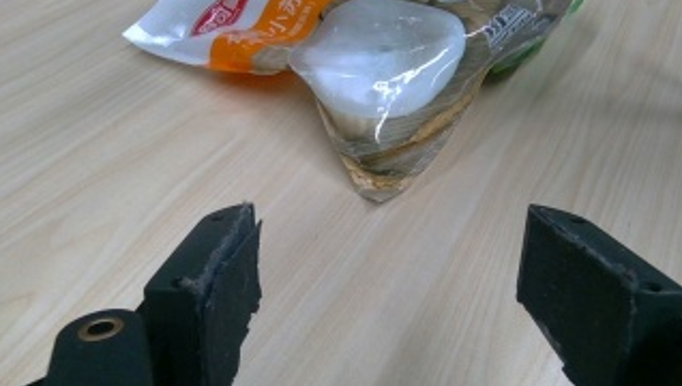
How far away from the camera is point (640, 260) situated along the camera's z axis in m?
0.075

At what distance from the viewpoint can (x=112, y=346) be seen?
63 mm

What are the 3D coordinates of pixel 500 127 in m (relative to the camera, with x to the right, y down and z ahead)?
(0.087, -0.035, 0.252)

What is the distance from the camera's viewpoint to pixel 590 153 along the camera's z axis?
0.240 meters

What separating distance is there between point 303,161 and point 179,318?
167 mm

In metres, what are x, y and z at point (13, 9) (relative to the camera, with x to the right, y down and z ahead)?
(-0.222, -0.124, 0.322)

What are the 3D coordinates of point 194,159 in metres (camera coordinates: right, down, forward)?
(-0.072, -0.016, 0.232)

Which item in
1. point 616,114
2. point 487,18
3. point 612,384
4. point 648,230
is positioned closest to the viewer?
point 612,384

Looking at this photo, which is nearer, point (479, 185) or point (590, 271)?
point (590, 271)

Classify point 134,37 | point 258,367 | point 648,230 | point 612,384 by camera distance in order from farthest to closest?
point 134,37 > point 648,230 > point 258,367 > point 612,384

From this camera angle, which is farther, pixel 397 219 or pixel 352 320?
pixel 397 219

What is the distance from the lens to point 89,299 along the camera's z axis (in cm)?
18.1

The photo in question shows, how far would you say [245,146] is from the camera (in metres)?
0.238

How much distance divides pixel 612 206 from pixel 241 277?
7.72 inches

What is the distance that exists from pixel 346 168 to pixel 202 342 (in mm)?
165

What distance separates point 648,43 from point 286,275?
0.961 ft

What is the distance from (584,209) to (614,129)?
6.7 centimetres

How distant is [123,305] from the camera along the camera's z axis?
18.0 cm

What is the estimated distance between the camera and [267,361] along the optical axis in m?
0.166

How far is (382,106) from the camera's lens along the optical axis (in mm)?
216

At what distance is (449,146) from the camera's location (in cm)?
24.1

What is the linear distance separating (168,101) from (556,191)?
0.209 m

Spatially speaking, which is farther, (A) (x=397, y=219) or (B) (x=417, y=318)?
(A) (x=397, y=219)
